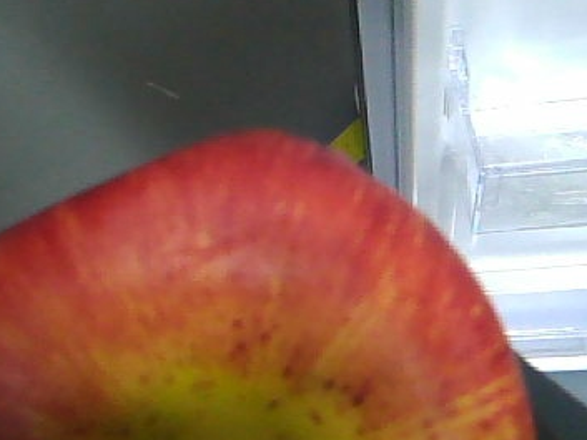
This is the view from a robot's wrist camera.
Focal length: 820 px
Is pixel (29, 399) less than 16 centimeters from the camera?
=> yes
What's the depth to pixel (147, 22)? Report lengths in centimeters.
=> 142.3 centimeters
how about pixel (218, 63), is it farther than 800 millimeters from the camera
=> yes
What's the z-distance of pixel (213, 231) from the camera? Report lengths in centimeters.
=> 7.9 centimeters
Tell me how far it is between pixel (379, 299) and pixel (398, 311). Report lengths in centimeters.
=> 0.2 centimeters
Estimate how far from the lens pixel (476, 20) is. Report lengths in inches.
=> 15.6 inches
